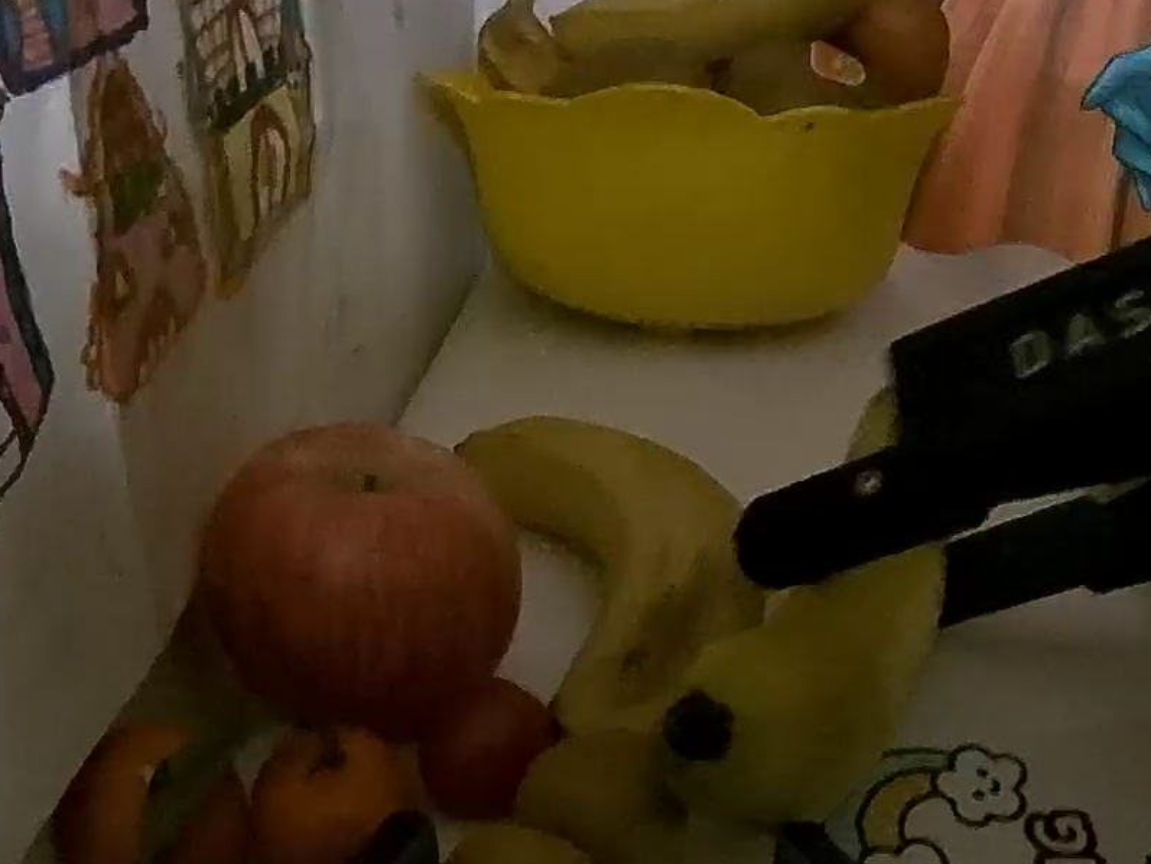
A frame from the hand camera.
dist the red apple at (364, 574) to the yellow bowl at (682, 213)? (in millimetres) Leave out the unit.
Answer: 220
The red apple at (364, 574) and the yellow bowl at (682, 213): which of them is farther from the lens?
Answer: yellow bowl
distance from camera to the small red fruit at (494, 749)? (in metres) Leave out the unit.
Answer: 0.195
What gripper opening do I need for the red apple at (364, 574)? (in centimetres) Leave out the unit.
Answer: 6.4
